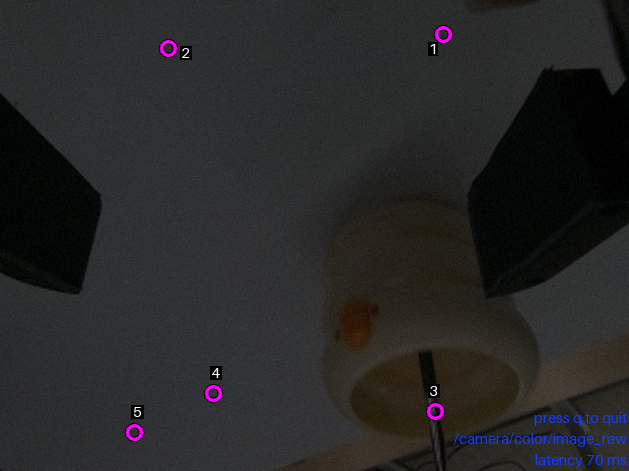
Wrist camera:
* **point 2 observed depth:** 19.7 centimetres
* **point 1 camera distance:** 19.2 centimetres
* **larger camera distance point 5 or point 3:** Point 5
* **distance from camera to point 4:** 37.9 centimetres
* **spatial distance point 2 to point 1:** 12.7 centimetres
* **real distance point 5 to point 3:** 34.2 centimetres
